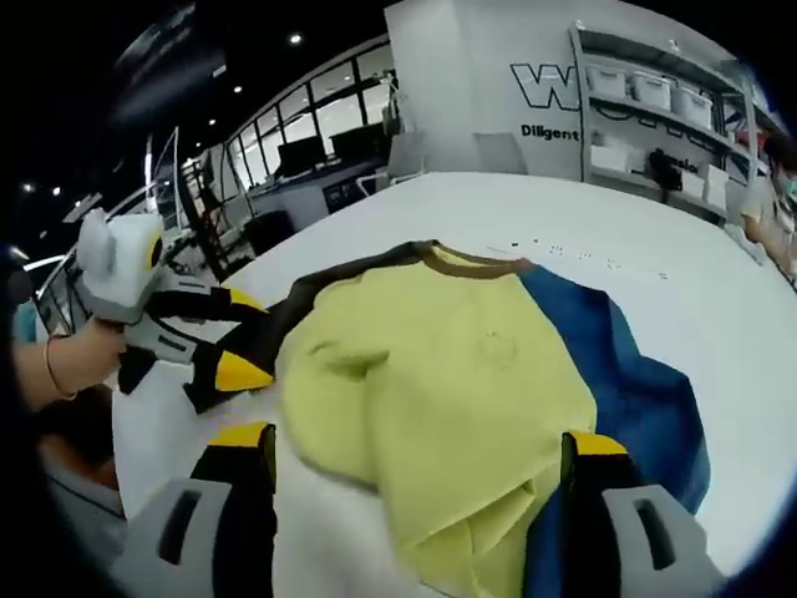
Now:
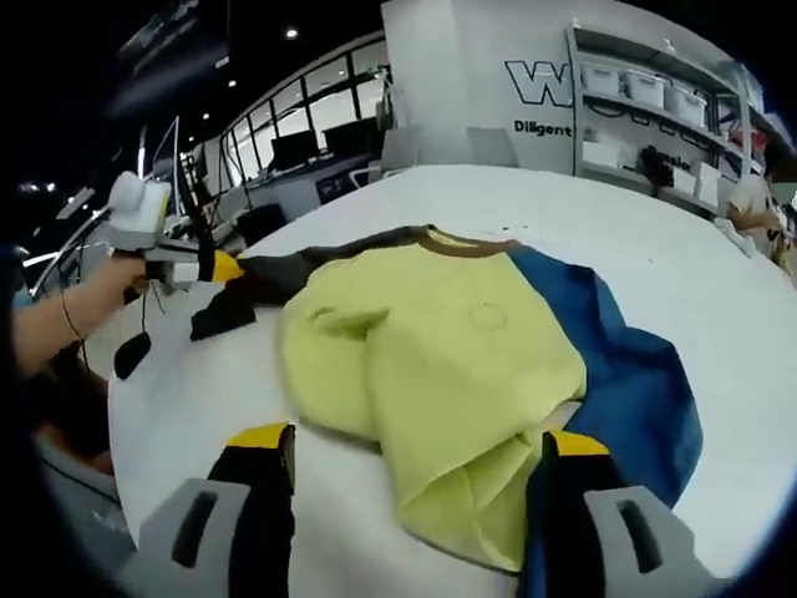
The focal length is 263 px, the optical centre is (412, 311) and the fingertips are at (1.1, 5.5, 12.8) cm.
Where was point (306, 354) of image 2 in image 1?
[308, 391]
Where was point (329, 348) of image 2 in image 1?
[330, 385]
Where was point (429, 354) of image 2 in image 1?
[435, 392]
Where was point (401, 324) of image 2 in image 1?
[406, 357]
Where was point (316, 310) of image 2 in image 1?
[317, 344]
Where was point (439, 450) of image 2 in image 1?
[442, 502]
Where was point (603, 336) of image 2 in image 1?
[616, 369]
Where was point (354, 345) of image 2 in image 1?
[354, 385]
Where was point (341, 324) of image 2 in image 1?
[342, 360]
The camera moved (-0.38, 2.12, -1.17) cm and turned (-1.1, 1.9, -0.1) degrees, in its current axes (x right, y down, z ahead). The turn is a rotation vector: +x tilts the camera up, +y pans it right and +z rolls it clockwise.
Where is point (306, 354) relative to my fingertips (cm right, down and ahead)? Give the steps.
In image 1: (308, 391)
Lens distortion: too large to triangulate
Depth ≈ 16.0 cm
Right of the camera ≈ -6.9 cm
Down from the camera ≈ 2.8 cm
Offset = (right, down, depth) - fingertips = (-6.9, 2.8, 16.0) - (1.1, 5.5, 12.8) = (-8.0, -2.7, 3.2) cm
Between the fingers? no
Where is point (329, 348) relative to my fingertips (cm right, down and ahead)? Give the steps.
In image 1: (330, 385)
Lens distortion: too large to triangulate
Depth ≈ 16.7 cm
Right of the camera ≈ -5.5 cm
Down from the camera ≈ 2.4 cm
Offset = (right, down, depth) - fingertips = (-5.5, 2.4, 16.7) - (1.1, 5.5, 12.8) = (-6.6, -3.1, 3.9) cm
Between the fingers? no
